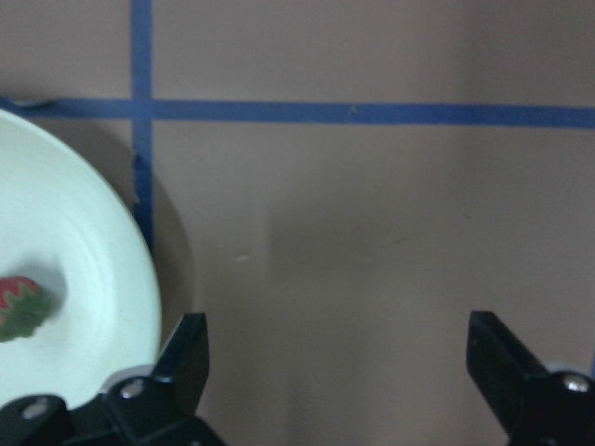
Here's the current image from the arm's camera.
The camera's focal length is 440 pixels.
Let me know the depth of the plate at (71, 237).
Options: 73.4 centimeters | 48.4 centimeters | 21.0 centimeters | 31.9 centimeters
Answer: 21.0 centimeters
Is the fingertip distance to the strawberry at (25, 307) shorter than 10 centimeters?
Options: No | Yes
Answer: No
Identify whether the plate at (71, 237) is left or right of the gripper in the image.
Options: right | left
Answer: left
